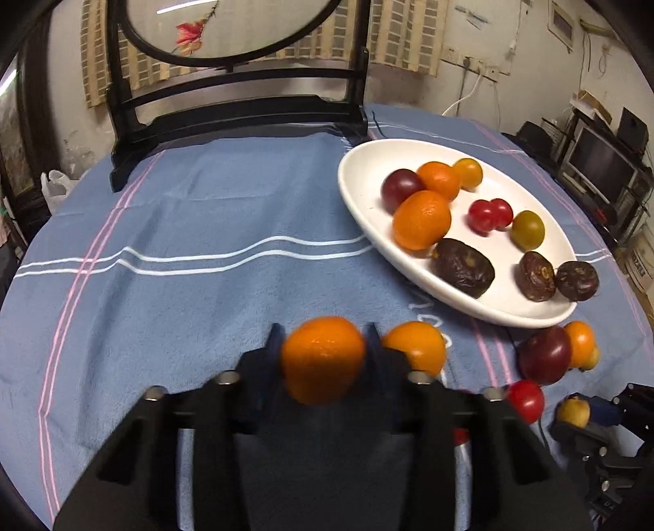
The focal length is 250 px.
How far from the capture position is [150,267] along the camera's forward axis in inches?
6.18

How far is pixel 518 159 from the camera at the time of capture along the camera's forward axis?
376 millimetres

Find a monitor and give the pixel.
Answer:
(601, 163)

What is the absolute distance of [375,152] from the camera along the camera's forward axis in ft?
0.80

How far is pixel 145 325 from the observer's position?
0.13 meters

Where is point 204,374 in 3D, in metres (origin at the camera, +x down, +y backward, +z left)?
(0.057, -0.115, 0.063)

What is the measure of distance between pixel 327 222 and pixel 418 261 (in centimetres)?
7.8

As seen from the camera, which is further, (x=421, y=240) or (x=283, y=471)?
(x=421, y=240)

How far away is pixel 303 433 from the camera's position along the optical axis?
0.10 m

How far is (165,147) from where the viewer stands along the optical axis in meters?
0.30

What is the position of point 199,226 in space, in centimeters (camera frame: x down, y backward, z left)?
(-3.5, -18.9, 10.3)

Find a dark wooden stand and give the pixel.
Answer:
(232, 110)

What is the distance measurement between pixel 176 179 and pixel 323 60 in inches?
33.49

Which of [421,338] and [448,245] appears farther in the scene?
[448,245]

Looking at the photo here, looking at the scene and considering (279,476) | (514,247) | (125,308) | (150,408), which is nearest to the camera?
(150,408)

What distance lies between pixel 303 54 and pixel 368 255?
92.9 cm

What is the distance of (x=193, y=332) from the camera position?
0.429 ft

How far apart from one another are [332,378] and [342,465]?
0.05 m

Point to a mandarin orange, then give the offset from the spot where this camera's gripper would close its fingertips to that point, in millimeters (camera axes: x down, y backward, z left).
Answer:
[322, 360], offset (2, 35, 0)

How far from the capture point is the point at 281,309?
0.14 meters
